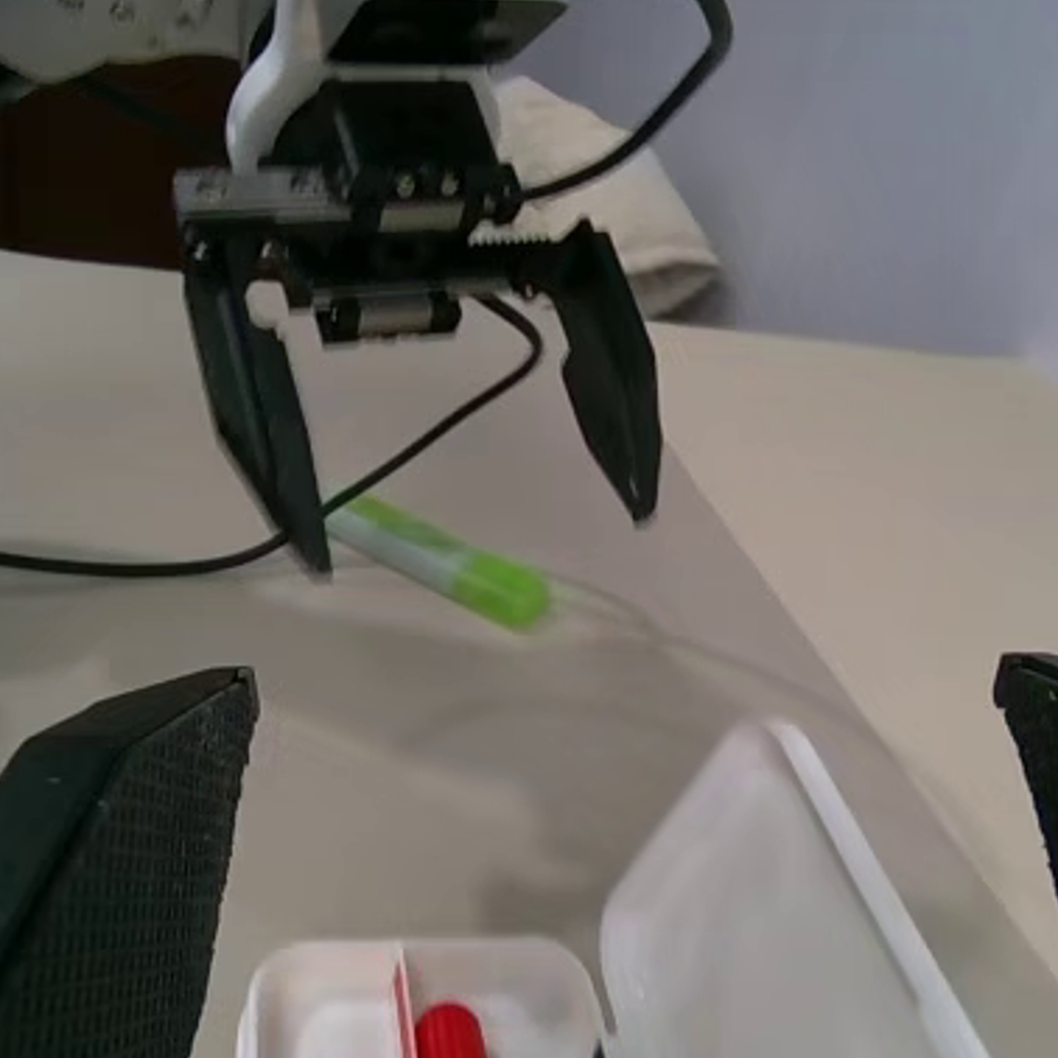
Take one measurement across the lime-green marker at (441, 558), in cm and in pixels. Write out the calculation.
True size: about 9.8 cm
Edge pixels: (344, 510), (547, 611)
Size in the image = sqrt((547 - 344)^2 + (611 - 510)^2) = 227 px
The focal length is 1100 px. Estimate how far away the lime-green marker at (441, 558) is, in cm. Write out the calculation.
Depth = focal length * true size / size in the image = 1100 * 9.8 / 227 = 47.5 cm
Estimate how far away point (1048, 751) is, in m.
0.10
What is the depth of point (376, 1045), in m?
0.28
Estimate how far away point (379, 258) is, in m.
0.25
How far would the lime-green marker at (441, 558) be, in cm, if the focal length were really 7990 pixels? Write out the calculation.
Depth = focal length * true size / size in the image = 7990 * 9.8 / 227 = 344.9 cm
